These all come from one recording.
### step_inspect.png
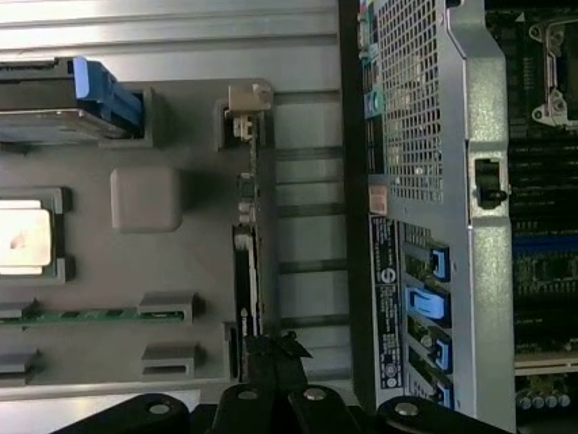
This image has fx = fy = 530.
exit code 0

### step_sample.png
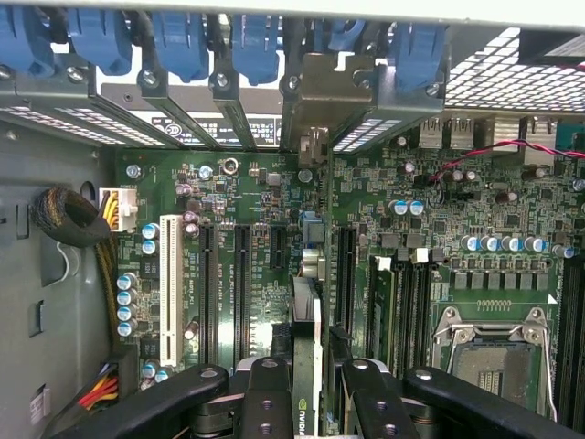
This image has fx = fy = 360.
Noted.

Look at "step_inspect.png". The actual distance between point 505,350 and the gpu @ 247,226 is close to 145 millimetres.
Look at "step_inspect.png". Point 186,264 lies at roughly 370 millimetres from the camera.
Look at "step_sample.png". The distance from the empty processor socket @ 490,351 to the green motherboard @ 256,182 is 180 millimetres.
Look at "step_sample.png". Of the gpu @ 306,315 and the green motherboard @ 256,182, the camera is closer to the gpu.
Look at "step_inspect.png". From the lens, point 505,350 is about 221 millimetres away.
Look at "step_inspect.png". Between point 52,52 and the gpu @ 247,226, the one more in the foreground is the gpu @ 247,226.
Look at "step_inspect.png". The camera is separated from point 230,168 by 368 millimetres.
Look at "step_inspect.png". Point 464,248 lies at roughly 222 millimetres from the camera.
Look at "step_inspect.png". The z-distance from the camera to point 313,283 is 385 millimetres.
